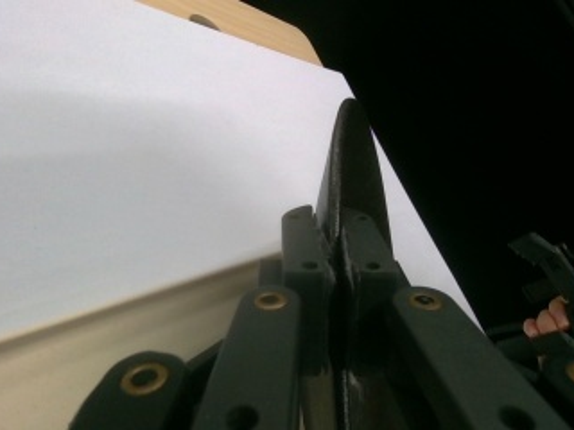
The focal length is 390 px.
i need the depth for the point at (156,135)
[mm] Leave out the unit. 266
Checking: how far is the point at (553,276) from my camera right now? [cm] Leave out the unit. 36.4
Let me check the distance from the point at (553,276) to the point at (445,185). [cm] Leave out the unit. 84.8
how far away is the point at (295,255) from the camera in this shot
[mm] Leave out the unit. 89
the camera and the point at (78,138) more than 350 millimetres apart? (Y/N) N
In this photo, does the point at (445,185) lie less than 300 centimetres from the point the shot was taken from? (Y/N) Y
